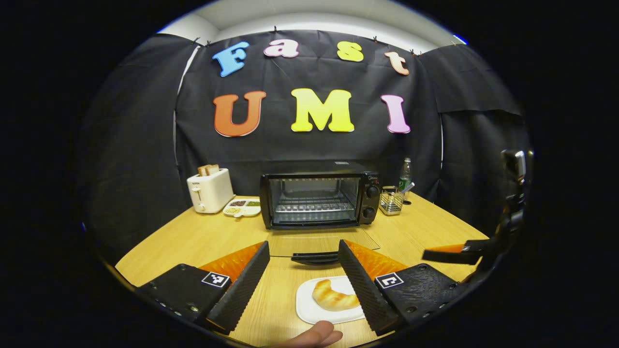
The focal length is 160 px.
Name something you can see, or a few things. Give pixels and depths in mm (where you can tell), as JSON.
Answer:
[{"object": "black electric oven", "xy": [319, 200], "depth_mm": 544}, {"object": "croissant", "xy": [333, 296]}, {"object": "white toaster", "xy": [208, 191], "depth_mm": 472}, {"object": "small divided dish", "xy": [242, 207], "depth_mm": 542}, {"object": "wire holder", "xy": [390, 203]}, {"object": "white plate", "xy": [307, 309]}]

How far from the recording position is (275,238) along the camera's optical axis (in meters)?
0.38

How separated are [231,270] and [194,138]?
0.90 m

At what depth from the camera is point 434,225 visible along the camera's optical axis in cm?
35.9

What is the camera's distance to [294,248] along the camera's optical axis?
34.4 centimetres

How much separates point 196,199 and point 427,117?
1319 mm

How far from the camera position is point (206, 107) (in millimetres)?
655

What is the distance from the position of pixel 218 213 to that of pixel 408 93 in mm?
1243

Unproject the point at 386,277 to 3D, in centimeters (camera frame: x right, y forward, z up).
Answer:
(4.7, 6.4, -6.7)

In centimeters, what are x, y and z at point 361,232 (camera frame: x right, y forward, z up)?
(15.5, 39.9, -17.8)

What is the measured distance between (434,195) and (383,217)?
718 mm

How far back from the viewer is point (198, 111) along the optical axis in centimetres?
64.8

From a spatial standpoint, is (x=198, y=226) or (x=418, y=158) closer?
(x=198, y=226)

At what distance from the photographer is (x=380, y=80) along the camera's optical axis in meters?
0.69

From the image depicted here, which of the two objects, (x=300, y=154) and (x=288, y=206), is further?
(x=300, y=154)

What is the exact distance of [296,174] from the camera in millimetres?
377

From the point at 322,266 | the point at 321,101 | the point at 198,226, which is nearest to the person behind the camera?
the point at 322,266

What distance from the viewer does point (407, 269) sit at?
0.213 feet
